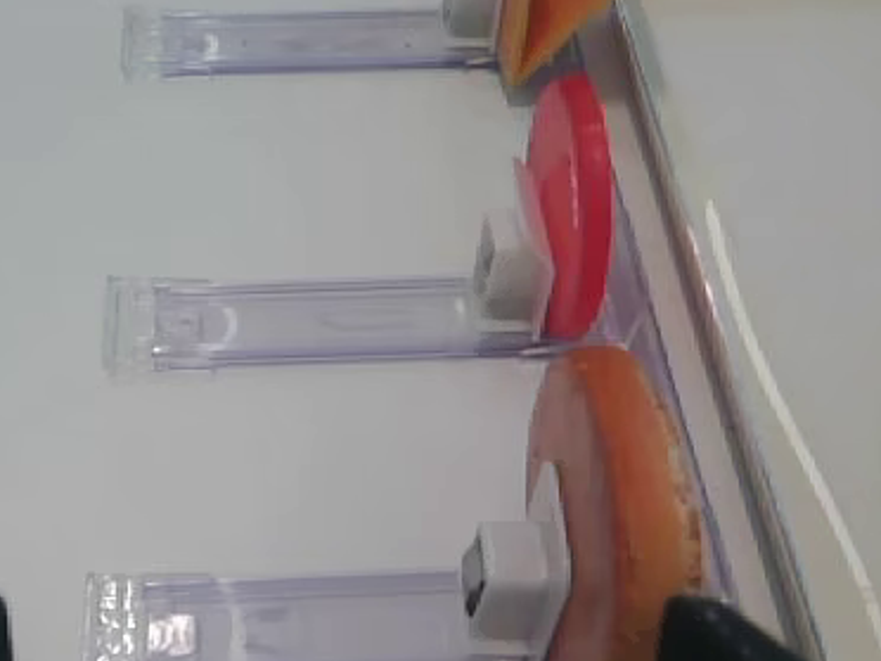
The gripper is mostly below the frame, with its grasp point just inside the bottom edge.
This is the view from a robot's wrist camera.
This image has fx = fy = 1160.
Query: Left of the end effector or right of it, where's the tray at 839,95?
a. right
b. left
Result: a.
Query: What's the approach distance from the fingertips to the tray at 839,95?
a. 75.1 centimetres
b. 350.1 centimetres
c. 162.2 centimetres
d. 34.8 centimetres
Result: d.
